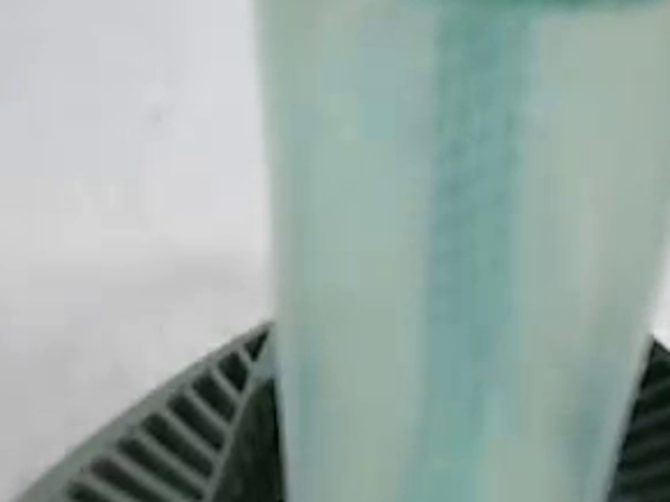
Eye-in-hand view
sensor-to-spot at (219, 118) distance (inches): 13.9
the spot at (42, 252) ↔ the spot at (219, 224) distance (inches): 2.0
the spot at (42, 252) depth estimate (inches): 12.2
